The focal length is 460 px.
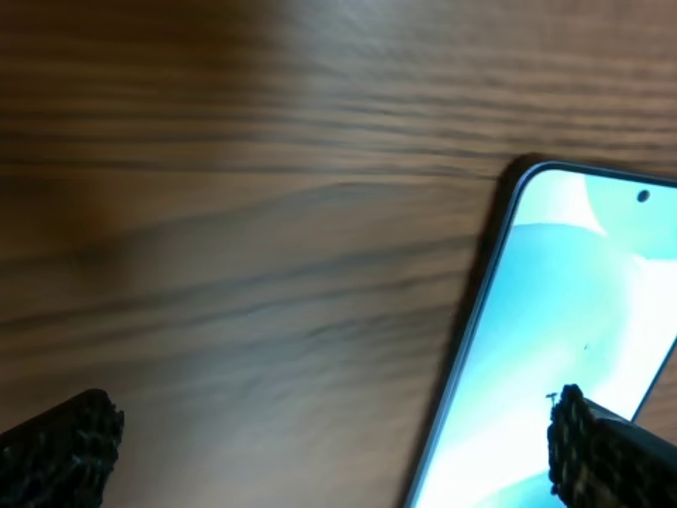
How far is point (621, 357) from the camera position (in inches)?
5.72

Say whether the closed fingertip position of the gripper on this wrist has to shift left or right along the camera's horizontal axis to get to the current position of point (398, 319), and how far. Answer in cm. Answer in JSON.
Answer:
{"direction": "right", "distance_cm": 1.8}

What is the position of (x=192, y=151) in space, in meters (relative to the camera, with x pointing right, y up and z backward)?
(-0.033, 0.023, -0.104)

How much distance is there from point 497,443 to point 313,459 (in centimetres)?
6.1

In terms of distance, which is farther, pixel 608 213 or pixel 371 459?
pixel 371 459

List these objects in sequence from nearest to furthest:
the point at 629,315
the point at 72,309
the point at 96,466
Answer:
the point at 96,466 → the point at 72,309 → the point at 629,315

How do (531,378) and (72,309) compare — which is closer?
(72,309)

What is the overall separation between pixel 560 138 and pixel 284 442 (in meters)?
0.120

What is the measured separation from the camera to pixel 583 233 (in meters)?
0.122

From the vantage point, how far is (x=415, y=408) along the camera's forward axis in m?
0.149

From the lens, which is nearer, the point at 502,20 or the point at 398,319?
the point at 502,20

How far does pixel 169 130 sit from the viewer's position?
101 millimetres

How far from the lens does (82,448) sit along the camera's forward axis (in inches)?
3.31

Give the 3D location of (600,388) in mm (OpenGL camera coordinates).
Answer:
(86, -44, -150)

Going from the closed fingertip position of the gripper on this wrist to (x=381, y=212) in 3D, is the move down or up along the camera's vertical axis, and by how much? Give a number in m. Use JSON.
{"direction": "up", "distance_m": 0.045}

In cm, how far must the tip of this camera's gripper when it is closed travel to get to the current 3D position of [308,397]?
4.6

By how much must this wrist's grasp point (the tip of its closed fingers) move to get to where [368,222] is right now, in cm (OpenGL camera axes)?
(0.9, 4.2, -2.4)

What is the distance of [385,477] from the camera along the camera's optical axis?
6.31 inches

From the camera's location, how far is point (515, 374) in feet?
0.459

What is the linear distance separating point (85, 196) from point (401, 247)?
78mm

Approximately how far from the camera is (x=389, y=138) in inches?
4.38

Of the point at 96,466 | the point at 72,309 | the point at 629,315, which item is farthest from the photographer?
the point at 629,315

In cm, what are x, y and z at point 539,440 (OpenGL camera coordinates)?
(6.8, -6.4, -15.5)

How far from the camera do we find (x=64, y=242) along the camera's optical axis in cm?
10.7

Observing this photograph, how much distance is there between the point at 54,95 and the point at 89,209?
25mm

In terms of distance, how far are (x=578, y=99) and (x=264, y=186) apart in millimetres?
83

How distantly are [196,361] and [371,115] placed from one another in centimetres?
8.1
